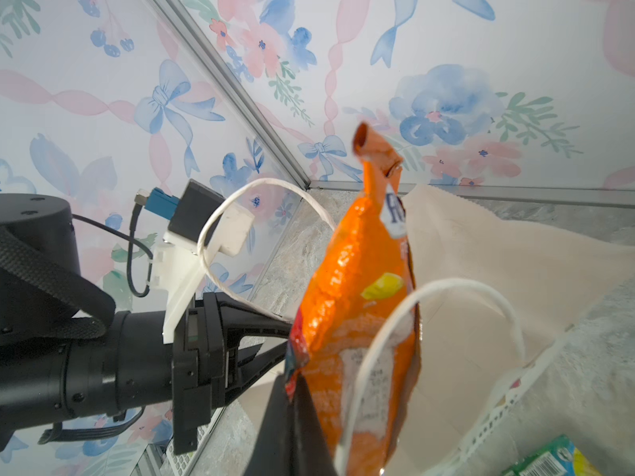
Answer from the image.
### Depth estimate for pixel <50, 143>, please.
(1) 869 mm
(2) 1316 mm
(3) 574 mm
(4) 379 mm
4

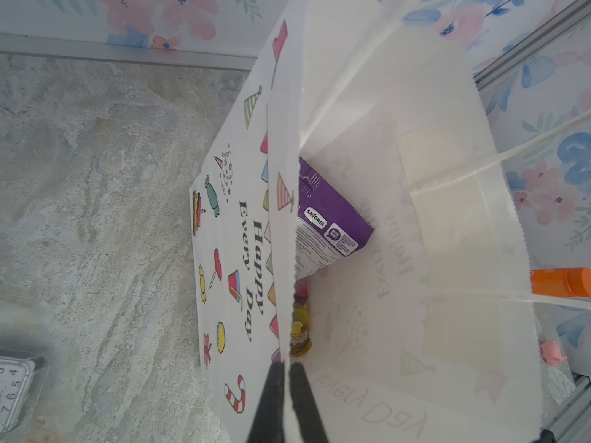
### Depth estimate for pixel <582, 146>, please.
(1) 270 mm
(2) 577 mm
2

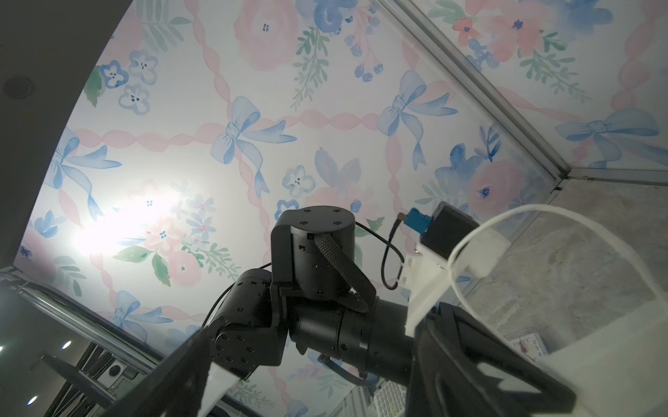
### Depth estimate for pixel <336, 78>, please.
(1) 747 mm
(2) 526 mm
2

